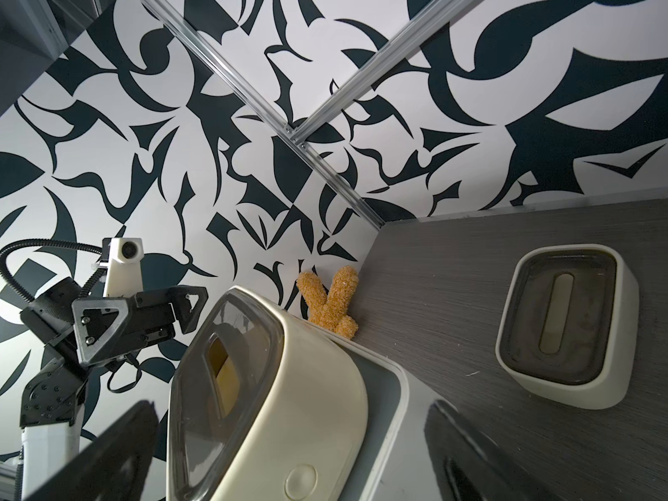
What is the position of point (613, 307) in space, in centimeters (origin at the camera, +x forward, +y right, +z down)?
(39.3, 33.4, 6.4)

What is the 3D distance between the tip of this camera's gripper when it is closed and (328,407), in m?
0.06

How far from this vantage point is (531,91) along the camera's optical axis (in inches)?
18.98

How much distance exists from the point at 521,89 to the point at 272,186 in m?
0.59

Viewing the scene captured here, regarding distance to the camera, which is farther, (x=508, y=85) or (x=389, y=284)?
(x=389, y=284)

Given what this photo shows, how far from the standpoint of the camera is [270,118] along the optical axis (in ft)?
2.65

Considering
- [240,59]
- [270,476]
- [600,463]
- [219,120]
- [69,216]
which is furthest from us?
[219,120]

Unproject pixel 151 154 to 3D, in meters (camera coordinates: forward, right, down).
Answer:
(0.648, -0.459, -0.226)

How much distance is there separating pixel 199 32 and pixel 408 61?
0.54 meters

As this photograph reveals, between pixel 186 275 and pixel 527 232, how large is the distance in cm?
78.0

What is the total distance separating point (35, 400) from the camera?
31.0cm

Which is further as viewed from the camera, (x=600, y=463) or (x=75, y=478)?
(x=600, y=463)

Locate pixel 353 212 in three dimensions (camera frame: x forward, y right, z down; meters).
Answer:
(0.997, 0.061, -0.122)

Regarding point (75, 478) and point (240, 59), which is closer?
point (75, 478)

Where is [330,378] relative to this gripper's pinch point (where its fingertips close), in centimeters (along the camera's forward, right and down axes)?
(5.7, 1.0, 1.3)

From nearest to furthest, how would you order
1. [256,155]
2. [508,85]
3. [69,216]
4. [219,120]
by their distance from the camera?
[508,85]
[69,216]
[219,120]
[256,155]

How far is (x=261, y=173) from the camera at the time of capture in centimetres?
81.1

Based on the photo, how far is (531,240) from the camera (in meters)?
0.60

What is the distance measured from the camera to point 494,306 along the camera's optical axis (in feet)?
1.87

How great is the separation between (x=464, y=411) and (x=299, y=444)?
465 mm

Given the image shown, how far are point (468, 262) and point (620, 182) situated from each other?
256 millimetres

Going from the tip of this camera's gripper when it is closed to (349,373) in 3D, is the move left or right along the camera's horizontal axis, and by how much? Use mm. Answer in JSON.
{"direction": "right", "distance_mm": 21}

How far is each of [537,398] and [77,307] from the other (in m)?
0.61

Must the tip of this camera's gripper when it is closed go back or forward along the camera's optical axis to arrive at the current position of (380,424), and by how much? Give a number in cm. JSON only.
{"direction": "forward", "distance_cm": 6.6}

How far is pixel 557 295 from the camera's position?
443 millimetres

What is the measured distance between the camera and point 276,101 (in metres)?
0.76

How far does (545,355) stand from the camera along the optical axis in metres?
0.41
